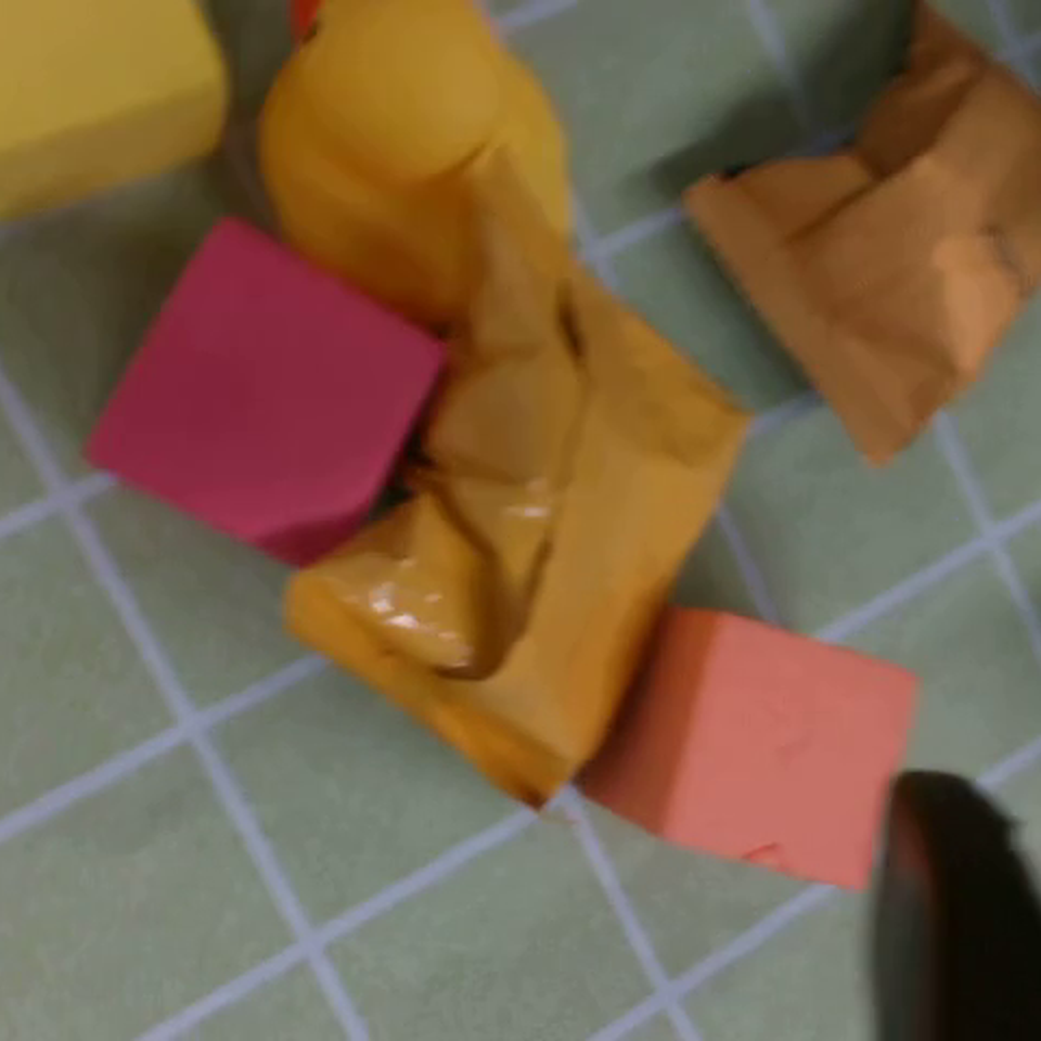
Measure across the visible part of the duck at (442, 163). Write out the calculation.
Physical size ≈ 4.6 cm
Opposite edges: (259, 163), (564, 163)
Size in pixels = 564 - 259 = 305 px
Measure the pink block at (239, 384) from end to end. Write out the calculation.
Physical size ≈ 3.6 cm
Opposite edges: (148, 332), (389, 471)
Size in pixels = sqrt((389 - 148)^2 + (471 - 332)^2) = 278 px
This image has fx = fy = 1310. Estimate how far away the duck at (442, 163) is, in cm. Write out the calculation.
Distance = focal length * physical size / size in pixels = 1310 * 4.6 / 305 = 19.8 cm
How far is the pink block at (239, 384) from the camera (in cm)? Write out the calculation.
Distance = focal length * physical size / size in pixels = 1310 * 3.6 / 278 = 17.0 cm
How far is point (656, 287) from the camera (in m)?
0.236
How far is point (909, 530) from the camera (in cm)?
25.0
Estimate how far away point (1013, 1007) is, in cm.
7.6
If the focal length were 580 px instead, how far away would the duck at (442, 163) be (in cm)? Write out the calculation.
Distance = focal length * physical size / size in pixels = 580 * 4.6 / 305 = 8.7 cm
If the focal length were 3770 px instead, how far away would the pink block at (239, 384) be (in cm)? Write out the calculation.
Distance = focal length * physical size / size in pixels = 3770 * 3.6 / 278 = 48.8 cm
